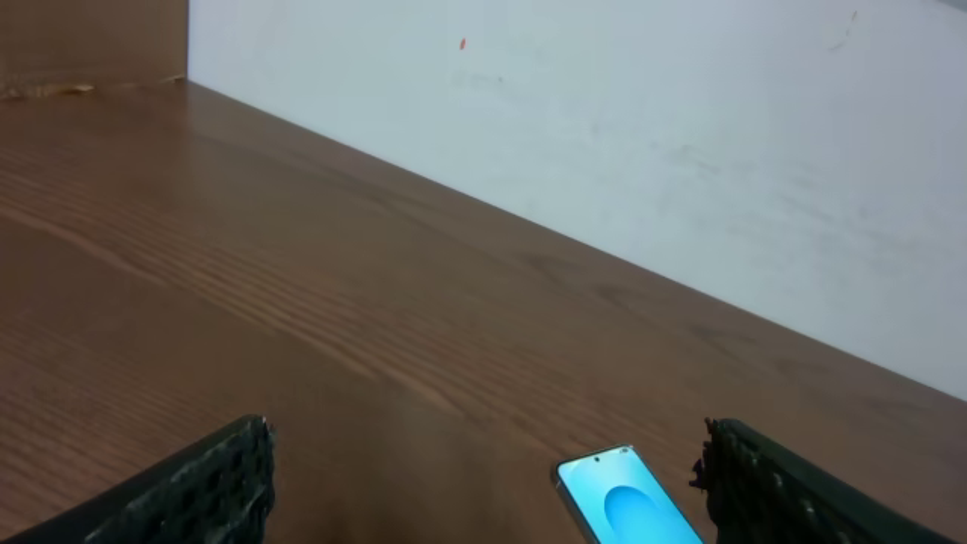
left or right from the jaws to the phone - Right
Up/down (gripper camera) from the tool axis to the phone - Down
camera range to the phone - 29.1 cm
